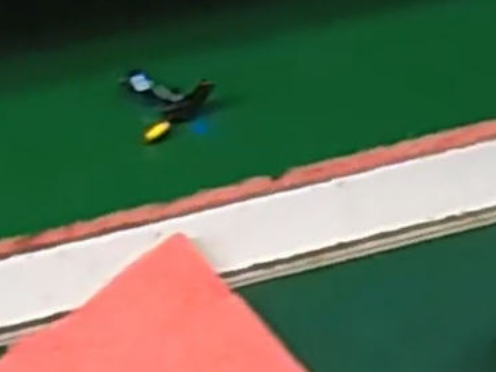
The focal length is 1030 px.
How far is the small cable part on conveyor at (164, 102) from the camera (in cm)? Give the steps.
Edges: (120, 84), (214, 84)
True size ≈ 4.5 cm
Size in the image = 214 - 120 = 94 px
Depth = focal length · true size / size in the image = 1030 · 4.5 / 94 = 49.3 cm
